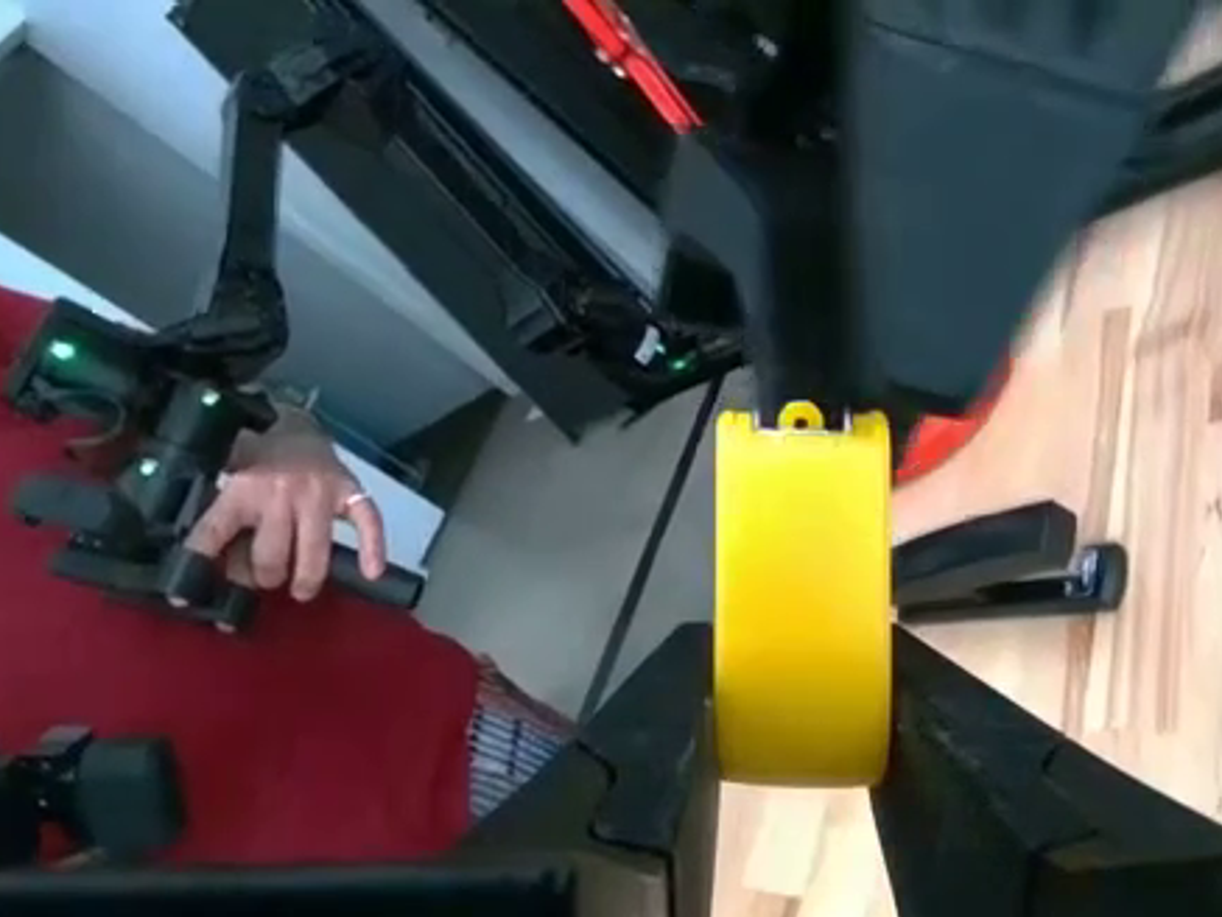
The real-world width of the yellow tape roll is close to 17 millimeters.
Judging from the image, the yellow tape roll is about 39 millimeters long.
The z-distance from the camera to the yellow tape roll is 93 millimeters.
